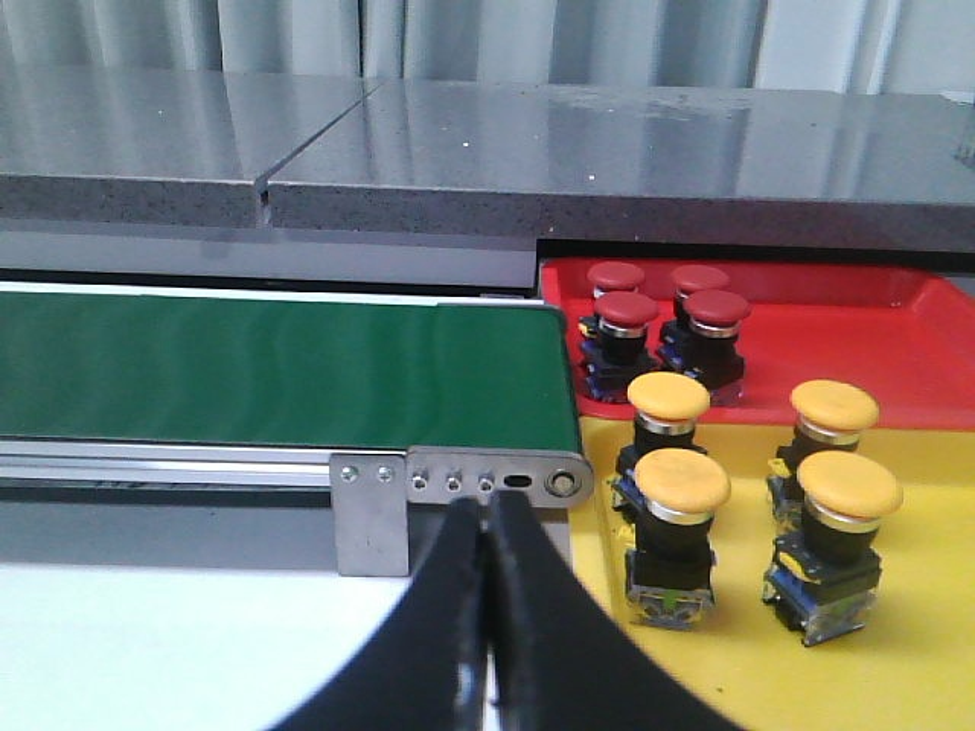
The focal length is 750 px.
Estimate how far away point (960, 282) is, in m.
0.620
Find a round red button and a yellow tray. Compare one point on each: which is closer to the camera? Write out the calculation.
Round red button: at (620, 308), depth ≈ 44.0 cm
Yellow tray: at (899, 673), depth ≈ 30.6 cm
Comparison: 30.6 < 44.0
Closer to the camera: yellow tray
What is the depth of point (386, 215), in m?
0.605
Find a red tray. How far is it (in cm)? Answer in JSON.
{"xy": [888, 331], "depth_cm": 58.8}
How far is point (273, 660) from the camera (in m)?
0.311
